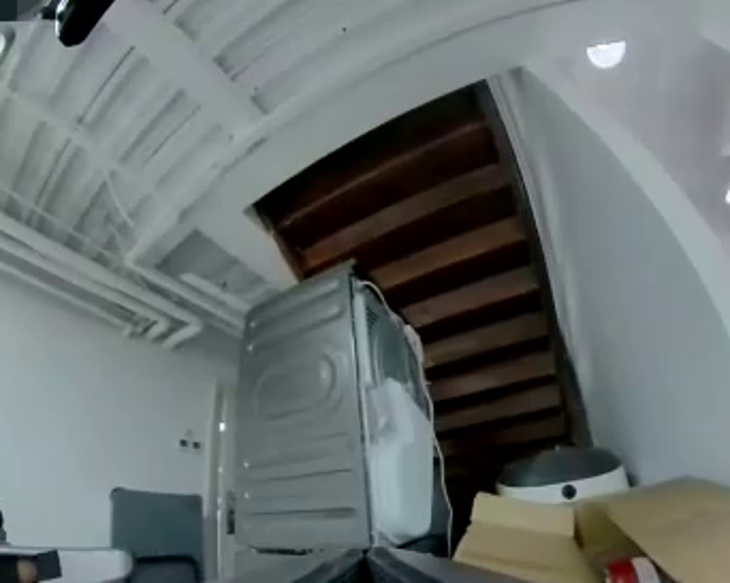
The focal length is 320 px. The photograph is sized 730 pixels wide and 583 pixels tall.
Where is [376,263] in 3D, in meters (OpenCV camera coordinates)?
(0.065, -0.157, 1.842)

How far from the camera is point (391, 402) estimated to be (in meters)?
0.871

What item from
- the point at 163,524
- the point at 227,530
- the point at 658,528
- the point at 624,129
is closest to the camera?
the point at 658,528

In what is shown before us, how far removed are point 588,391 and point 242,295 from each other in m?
2.481

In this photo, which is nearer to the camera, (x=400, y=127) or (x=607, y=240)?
(x=607, y=240)

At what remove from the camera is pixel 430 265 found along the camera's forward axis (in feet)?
5.591

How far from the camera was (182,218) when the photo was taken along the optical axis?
159.3 cm

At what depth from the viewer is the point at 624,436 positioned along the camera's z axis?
1.090 metres

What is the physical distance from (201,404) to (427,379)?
5.742 feet

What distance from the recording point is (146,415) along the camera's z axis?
1.866m

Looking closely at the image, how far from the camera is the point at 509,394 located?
194.5 centimetres

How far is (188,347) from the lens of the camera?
2.427 metres

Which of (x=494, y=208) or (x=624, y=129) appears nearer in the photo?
(x=624, y=129)

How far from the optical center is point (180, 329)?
2137mm

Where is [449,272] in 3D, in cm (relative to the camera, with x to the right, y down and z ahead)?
(44.4, -11.2, 171.6)

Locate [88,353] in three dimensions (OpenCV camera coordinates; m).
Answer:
(-1.803, 0.288, 1.735)

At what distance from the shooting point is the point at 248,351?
1.075 m

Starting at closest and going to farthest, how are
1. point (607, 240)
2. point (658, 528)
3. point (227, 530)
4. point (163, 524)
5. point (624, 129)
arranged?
point (658, 528)
point (624, 129)
point (607, 240)
point (163, 524)
point (227, 530)

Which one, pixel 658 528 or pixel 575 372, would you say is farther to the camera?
pixel 575 372

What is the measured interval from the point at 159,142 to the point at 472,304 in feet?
5.961

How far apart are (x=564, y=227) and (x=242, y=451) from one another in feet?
5.465

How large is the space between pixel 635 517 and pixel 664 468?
563mm

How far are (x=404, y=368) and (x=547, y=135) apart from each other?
1.112 metres
